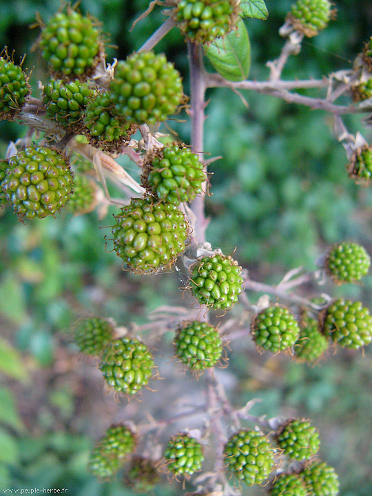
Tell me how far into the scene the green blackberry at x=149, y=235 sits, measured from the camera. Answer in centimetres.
7.4 cm
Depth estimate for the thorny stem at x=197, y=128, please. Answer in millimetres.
97 mm
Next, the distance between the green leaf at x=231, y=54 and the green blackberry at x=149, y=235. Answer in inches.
1.7 in
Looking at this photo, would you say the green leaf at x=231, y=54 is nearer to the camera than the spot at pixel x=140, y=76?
No
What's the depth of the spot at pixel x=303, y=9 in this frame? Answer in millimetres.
110 mm
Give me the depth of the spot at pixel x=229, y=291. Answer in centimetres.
8.2 cm
